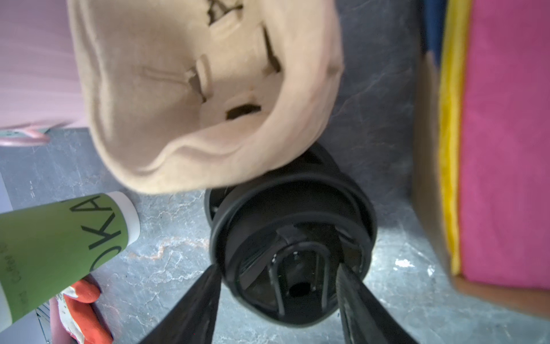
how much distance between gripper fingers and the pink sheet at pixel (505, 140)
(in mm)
Roughly 93 millimetres.
